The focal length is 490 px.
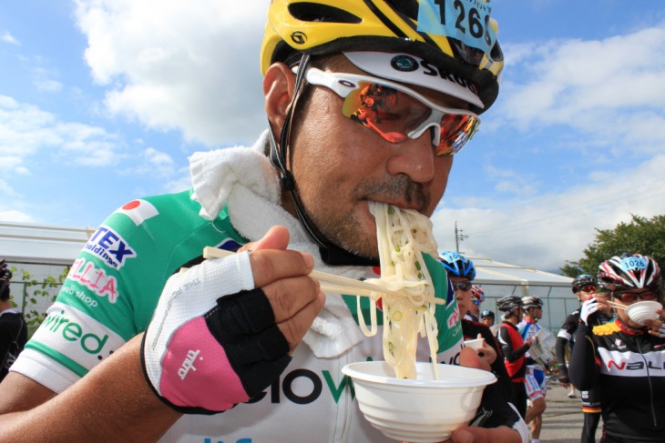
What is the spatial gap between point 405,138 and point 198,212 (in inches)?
35.6

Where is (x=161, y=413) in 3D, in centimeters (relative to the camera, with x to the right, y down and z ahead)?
(-44, 49, 127)

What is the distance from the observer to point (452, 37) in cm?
204

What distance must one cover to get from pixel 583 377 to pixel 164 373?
4.96 metres

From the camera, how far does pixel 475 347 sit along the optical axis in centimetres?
415

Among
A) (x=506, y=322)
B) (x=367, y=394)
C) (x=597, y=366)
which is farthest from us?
(x=506, y=322)

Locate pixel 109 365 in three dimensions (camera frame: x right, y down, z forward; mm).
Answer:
(-582, 376, 1293)

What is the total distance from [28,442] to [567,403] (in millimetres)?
14709

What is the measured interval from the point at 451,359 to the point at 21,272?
14.5 m

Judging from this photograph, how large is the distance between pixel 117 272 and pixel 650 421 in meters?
4.86

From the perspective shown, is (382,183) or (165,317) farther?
(382,183)

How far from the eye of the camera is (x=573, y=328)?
7012 millimetres

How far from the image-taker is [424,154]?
6.57 ft

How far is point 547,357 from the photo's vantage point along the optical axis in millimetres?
9961

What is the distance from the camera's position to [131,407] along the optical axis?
1256 mm

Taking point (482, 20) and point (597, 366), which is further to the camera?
point (597, 366)

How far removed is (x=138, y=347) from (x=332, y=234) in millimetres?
936

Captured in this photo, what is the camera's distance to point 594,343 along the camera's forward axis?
5.19 m

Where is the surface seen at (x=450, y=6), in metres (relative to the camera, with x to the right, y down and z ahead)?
(0.50, -0.91, 2.09)

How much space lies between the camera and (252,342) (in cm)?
122

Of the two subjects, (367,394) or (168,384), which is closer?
(168,384)

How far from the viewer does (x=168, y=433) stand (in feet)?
6.03

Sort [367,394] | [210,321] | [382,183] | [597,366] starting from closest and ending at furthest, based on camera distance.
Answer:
1. [210,321]
2. [367,394]
3. [382,183]
4. [597,366]
